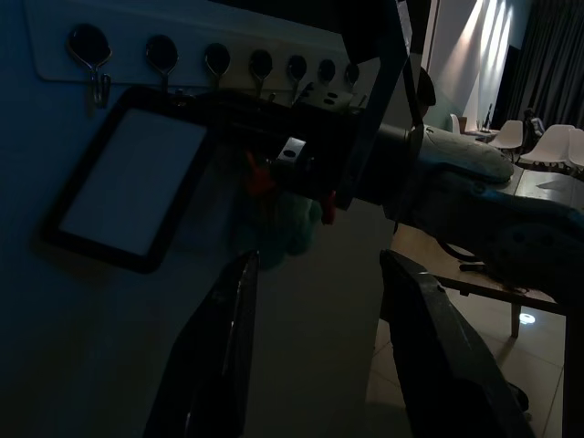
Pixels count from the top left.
**Checking: how far is the surface at (243, 58) from my camera right now? (in meters) Number only.**
0.269

**From the camera, how far is the surface at (132, 85)? (in meters) Number only.**
0.205

**Tell me how far into the scene the surface at (73, 78) sits, measured from the camera. (in meters) Number only.**
0.182

**Is the surface at (181, 75) or the surface at (104, 77) the nearer one?**
surface at (104, 77)

**Depth to the surface at (535, 176), please. (in meters) Number only.**
0.211

**What's the camera's distance to the surface at (507, 235)? (in meters) Number only.**
0.187

